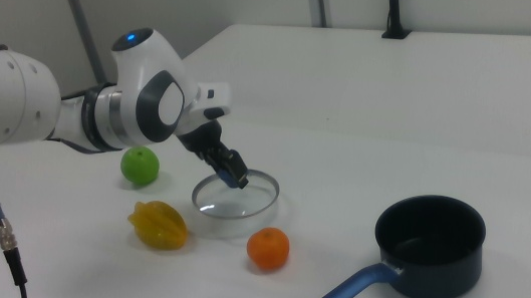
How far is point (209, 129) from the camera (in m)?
1.052
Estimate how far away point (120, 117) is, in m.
0.889
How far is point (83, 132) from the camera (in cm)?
92.0
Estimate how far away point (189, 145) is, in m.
1.060
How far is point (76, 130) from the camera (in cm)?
91.5
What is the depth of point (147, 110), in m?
0.885
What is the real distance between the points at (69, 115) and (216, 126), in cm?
25.4
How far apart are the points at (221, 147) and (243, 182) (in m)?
0.090
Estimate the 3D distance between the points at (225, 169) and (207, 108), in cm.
14.7
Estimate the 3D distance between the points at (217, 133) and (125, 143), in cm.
19.0
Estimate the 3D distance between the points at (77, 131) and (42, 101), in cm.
22.8
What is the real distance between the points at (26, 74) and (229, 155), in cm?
43.7
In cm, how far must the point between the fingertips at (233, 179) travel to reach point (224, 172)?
3.1
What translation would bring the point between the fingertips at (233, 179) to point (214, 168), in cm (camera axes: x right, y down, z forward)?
-3.7, -2.1, -0.2
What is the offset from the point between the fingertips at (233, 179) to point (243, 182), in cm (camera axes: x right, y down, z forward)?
2.4, 0.4, -4.1
